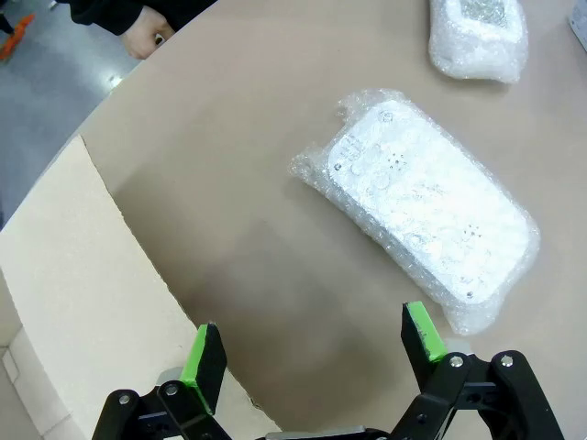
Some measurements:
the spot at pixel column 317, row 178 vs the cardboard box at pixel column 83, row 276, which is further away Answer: The spot at pixel column 317, row 178
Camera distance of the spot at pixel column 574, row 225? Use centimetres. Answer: 20.8 cm
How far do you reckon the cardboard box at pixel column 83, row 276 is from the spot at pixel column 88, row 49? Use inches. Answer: 80.3 in
